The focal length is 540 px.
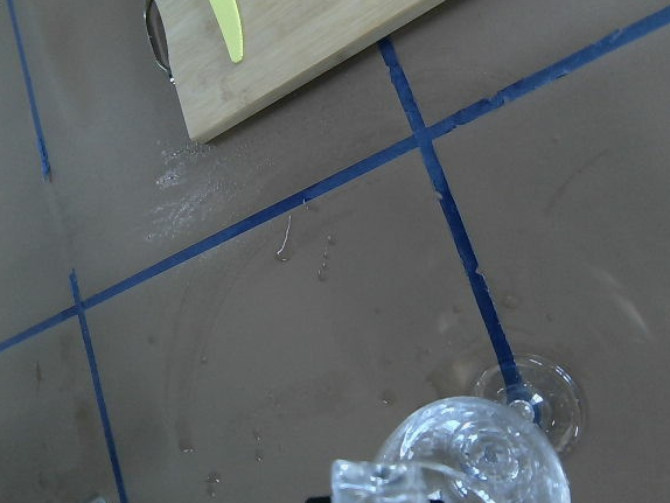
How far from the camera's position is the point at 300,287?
0.438 m

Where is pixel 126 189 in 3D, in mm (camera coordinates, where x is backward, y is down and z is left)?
(-532, -61, 207)

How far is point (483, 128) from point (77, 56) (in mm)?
444

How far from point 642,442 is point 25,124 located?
0.664 m

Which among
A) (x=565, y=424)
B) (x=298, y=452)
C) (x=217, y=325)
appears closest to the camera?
(x=565, y=424)

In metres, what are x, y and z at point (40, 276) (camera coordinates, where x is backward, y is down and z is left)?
(-0.598, 0.027, 0.328)

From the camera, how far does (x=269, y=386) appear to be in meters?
0.452

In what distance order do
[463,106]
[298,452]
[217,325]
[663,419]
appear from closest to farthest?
[663,419] < [463,106] < [298,452] < [217,325]

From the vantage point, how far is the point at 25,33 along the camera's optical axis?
0.614 m

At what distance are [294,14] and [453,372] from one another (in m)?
0.297

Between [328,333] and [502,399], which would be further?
[328,333]

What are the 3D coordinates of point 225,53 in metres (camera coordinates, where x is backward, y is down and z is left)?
(-0.453, -0.168, 0.093)

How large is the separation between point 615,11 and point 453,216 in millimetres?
161

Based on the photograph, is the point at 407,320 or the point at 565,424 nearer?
the point at 565,424

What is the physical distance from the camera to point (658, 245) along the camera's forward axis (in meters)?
0.320

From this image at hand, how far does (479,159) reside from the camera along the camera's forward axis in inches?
14.55

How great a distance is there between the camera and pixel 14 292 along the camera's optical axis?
620 mm

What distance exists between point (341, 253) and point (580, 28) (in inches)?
8.77

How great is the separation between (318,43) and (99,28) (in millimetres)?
280

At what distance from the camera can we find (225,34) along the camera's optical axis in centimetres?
44.9

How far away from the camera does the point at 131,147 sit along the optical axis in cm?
53.0

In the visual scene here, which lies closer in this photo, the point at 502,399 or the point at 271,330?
the point at 502,399

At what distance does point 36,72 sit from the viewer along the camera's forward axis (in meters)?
0.603
